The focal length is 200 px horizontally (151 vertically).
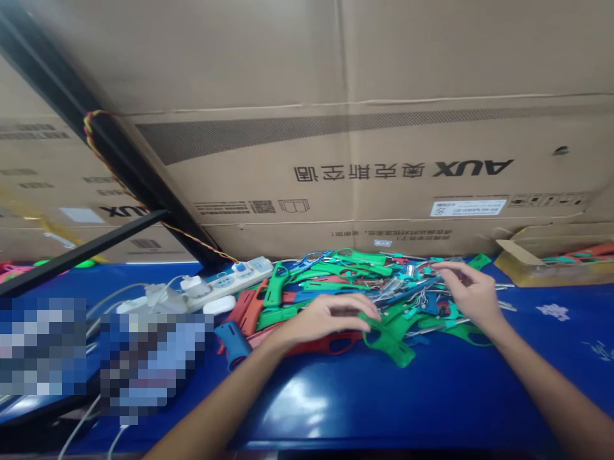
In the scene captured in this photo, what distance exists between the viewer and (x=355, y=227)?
46.8 centimetres

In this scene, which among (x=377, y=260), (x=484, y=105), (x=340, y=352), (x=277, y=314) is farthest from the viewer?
(x=377, y=260)

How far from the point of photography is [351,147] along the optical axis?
33.2 centimetres

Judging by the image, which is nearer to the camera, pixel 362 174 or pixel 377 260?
pixel 362 174

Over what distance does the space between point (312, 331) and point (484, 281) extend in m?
0.262

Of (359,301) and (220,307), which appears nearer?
(359,301)

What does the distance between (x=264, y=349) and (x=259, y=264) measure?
0.289m

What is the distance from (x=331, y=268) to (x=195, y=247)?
0.340 m

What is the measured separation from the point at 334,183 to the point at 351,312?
0.985 feet

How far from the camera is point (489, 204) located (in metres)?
0.348

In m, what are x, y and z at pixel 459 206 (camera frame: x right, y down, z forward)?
(0.315, -0.065, 0.365)

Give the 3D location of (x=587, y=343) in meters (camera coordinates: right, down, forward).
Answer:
(0.480, 0.261, 0.256)

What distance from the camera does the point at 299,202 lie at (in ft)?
1.446

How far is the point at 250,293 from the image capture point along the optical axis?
49.4cm

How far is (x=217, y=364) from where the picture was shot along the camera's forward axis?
1.251 feet

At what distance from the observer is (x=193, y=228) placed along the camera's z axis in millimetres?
551

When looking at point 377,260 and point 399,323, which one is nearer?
point 399,323

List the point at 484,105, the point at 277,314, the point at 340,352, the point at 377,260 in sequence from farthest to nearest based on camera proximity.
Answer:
1. the point at 377,260
2. the point at 277,314
3. the point at 340,352
4. the point at 484,105

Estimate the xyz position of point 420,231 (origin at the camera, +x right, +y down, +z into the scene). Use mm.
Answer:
(270, 6, 440)

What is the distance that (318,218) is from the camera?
0.464 m

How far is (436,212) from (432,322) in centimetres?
29.1

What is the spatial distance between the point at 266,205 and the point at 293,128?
0.199 metres

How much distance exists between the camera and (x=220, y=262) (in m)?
0.617
